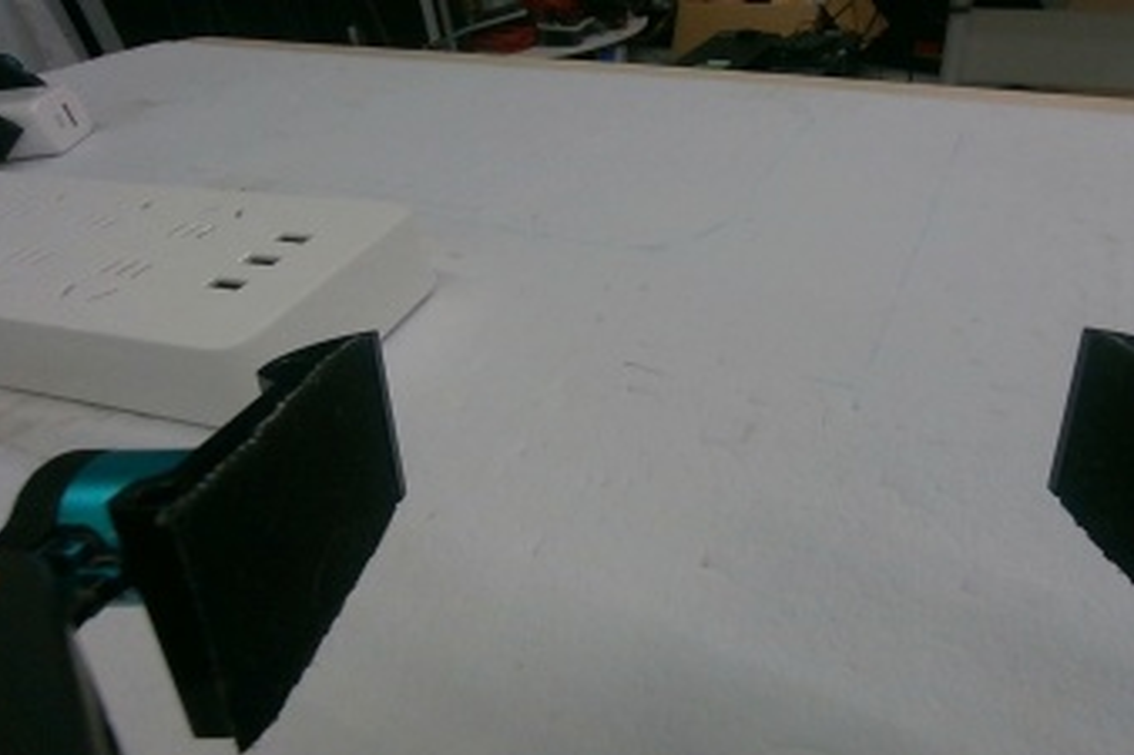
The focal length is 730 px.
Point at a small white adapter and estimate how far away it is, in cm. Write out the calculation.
Pixel: (52, 119)
Endpoints: (29, 87), (36, 154)
Apparent size = √((36 − 29)² + (154 − 87)²) = 67 px
True size ≈ 3.5 cm
Distance from the camera = focal length × true size / apparent size = 730 × 3.5 / 67 = 38.1 cm
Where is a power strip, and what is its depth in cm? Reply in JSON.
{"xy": [142, 290], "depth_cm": 20.8}
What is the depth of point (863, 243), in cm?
26.2
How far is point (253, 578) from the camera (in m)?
0.07
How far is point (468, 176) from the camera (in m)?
0.34
